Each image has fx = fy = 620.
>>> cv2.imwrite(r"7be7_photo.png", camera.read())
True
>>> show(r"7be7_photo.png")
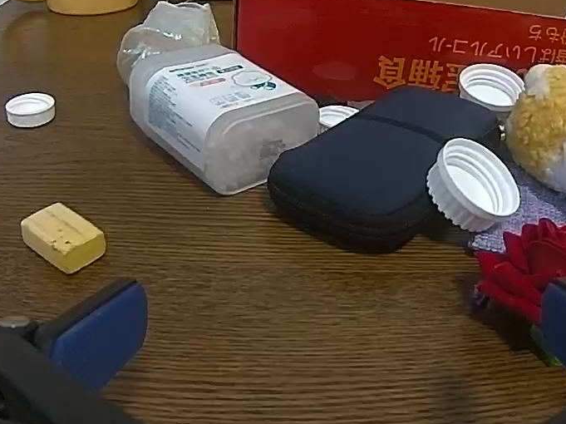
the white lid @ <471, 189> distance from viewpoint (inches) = 9.9
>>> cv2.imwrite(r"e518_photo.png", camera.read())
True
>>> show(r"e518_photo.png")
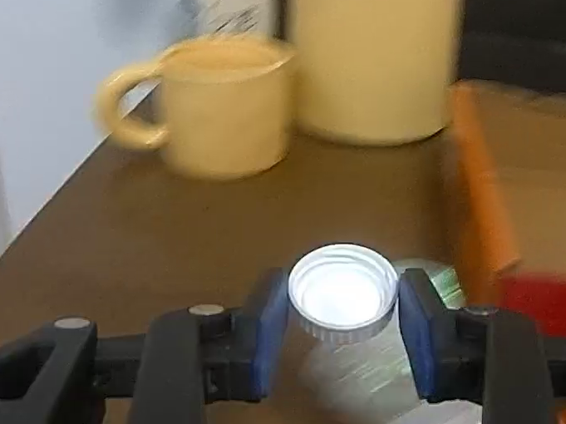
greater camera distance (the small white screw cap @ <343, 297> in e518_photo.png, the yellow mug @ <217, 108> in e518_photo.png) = yellow mug
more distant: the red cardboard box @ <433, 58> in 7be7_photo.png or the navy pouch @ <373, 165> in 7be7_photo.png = red cardboard box
